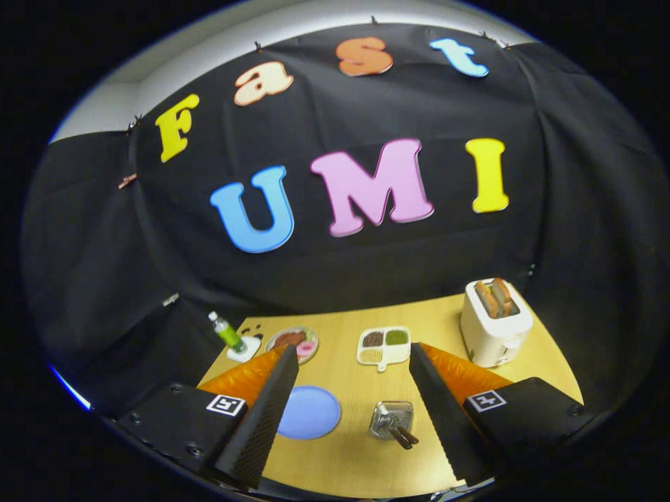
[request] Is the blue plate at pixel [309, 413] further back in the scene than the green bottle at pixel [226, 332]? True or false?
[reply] False.
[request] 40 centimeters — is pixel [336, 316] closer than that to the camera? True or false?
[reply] False.
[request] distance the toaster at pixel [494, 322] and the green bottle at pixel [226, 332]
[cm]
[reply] 80.1
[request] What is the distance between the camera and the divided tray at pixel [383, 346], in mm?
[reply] 594
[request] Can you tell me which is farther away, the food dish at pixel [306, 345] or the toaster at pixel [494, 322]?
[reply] food dish
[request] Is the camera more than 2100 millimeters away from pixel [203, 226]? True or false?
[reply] False.
